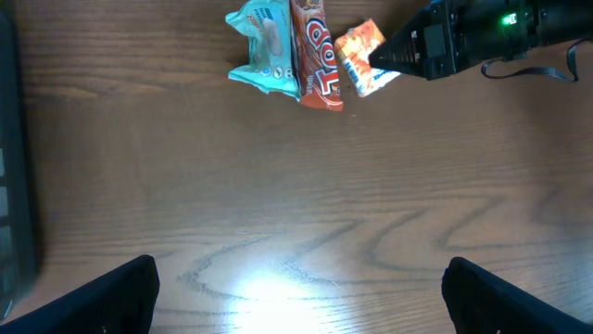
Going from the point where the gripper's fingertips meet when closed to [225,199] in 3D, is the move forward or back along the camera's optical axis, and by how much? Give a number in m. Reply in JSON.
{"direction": "forward", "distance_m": 0.248}

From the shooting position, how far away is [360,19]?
0.373m

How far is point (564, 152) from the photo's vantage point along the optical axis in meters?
0.402

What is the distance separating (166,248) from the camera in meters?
0.333

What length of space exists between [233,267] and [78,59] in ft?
0.946

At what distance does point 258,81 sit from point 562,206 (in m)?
0.429

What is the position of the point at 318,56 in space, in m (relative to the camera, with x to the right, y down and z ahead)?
(0.021, -0.121, 0.326)

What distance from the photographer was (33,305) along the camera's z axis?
314 mm

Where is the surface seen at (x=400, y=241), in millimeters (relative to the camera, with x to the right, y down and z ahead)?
(125, 90, 368)

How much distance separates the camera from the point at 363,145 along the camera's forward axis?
0.367 metres

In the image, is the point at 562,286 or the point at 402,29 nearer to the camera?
the point at 402,29

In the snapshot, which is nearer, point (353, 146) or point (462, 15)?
point (462, 15)

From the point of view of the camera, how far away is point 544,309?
0.204ft

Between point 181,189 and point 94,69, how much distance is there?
16.4 centimetres

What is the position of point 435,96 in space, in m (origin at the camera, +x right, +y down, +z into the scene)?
(0.175, -0.090, 0.382)

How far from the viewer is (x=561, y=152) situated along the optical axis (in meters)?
0.402

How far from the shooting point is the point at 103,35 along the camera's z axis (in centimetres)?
33.4

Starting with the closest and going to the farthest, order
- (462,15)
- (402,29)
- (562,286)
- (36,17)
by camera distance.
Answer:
(462,15)
(402,29)
(36,17)
(562,286)

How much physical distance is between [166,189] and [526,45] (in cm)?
36.9

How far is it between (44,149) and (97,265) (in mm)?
137

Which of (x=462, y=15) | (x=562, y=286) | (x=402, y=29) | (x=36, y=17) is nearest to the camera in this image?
(x=462, y=15)

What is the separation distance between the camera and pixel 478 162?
386 mm

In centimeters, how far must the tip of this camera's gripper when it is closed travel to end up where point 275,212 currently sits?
25.7

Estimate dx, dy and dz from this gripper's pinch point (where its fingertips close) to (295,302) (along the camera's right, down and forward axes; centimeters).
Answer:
(-0.3, 12.3, 25.3)

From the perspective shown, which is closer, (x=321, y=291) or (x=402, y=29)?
(x=402, y=29)

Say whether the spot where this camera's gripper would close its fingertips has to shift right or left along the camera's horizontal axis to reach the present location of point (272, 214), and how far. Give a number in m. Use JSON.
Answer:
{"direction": "left", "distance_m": 0.029}

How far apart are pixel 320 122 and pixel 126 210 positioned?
0.786ft
